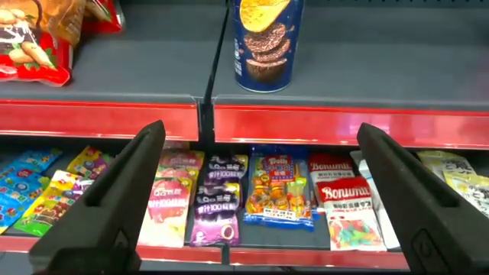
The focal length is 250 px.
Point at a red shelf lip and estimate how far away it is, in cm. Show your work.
Position in the image: (247, 123)
Endpoints: (351, 108), (351, 144)
Apparent size = 144 - 108 = 36 px
Actual size ≈ 3.9 cm
Distance from the camera = focal length × actual size / apparent size = 250 × 3.9 / 36 = 27.1 cm
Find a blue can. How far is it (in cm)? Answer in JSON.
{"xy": [267, 23], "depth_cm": 21.9}
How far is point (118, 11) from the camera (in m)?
0.382
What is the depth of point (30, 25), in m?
0.281
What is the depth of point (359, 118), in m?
0.257
